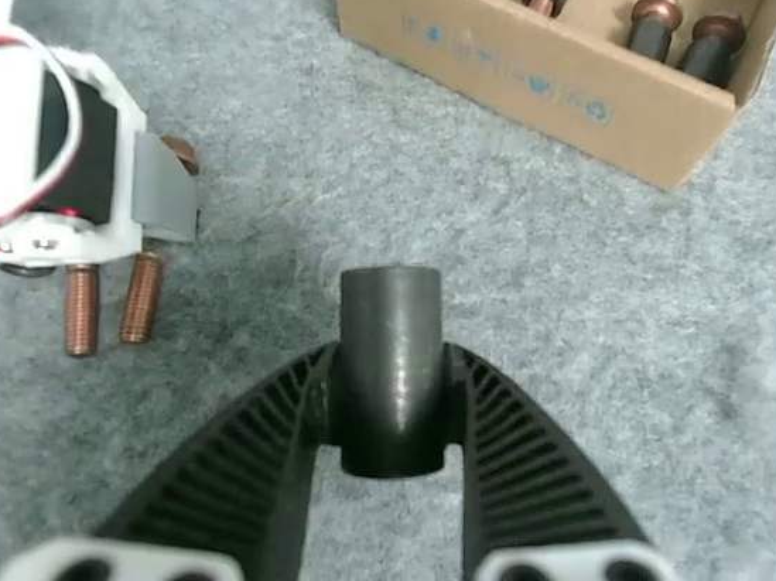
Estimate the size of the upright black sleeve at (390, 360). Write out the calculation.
Physical size: about 3.6 cm
Edges: (390, 266), (390, 477)
Size in pixels = 477 - 266 = 211 px
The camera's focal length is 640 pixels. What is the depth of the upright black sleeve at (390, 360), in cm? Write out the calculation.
Distance from the camera = focal length * physical size / size in pixels = 640 * 3.6 / 211 = 10.9 cm
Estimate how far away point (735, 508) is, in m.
0.187
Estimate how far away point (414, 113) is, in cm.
25.2
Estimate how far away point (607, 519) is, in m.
0.082
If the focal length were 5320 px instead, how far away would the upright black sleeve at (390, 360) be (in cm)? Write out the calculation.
Distance from the camera = focal length * physical size / size in pixels = 5320 * 3.6 / 211 = 90.8 cm
